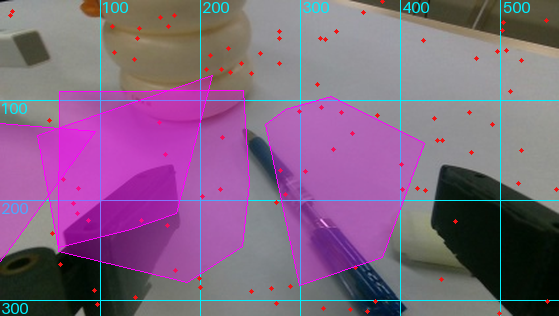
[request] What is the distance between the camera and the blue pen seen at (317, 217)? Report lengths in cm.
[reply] Around 14.4 centimetres.
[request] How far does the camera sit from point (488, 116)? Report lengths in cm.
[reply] Around 22.7 centimetres.
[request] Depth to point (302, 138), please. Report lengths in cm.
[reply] Around 20.2 centimetres.
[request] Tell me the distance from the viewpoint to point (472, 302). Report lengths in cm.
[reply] Around 12.6 centimetres.
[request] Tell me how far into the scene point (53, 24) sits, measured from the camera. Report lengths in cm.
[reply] Around 34.7 centimetres.
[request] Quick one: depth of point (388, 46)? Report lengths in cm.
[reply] Around 31.7 centimetres.
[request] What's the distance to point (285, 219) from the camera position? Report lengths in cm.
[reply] Around 15.5 centimetres.
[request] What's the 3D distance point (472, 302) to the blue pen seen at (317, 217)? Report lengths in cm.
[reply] Around 7.7 centimetres.
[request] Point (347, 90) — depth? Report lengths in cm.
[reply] Around 25.0 centimetres.
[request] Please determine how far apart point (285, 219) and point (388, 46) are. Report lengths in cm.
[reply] Around 25.5 centimetres.
